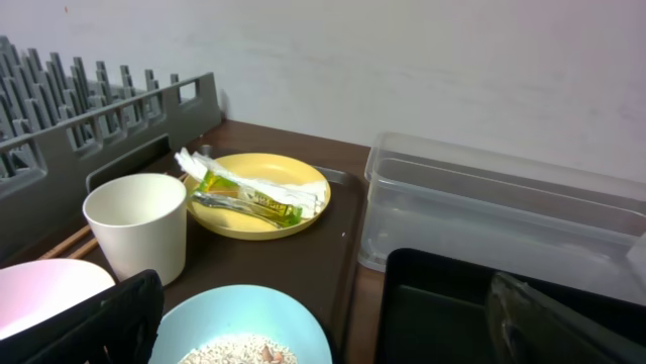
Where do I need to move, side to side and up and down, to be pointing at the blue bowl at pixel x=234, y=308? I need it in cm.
7 cm left / 12 cm down
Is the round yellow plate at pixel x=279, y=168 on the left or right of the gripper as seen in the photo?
left
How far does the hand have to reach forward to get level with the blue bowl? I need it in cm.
11 cm
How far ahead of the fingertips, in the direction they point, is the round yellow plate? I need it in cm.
38 cm
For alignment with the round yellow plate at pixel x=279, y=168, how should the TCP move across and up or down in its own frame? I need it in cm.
6 cm left / 12 cm down
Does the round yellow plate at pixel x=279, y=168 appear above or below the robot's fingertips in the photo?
above
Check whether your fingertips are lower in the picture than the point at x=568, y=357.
no
